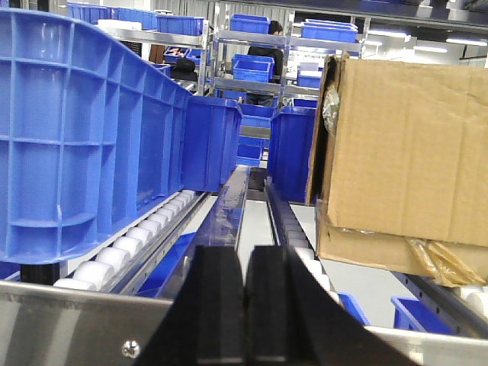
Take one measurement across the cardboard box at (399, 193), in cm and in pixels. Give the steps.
Physical size ≈ 19.0 cm
Endpoints: (394, 270), (409, 64)
Apparent size = √((409 - 394)² + (270 - 64)²) = 207 px
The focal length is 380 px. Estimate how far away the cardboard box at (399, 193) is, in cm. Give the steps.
Distance from the camera = focal length · physical size / apparent size = 380 · 19.0 / 207 = 34.9 cm
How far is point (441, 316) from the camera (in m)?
0.360
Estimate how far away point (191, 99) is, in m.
0.655
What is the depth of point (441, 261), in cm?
34.7
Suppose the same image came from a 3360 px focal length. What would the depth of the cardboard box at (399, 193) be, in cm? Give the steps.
Distance from the camera = focal length · physical size / apparent size = 3360 · 19.0 / 207 = 308.4 cm
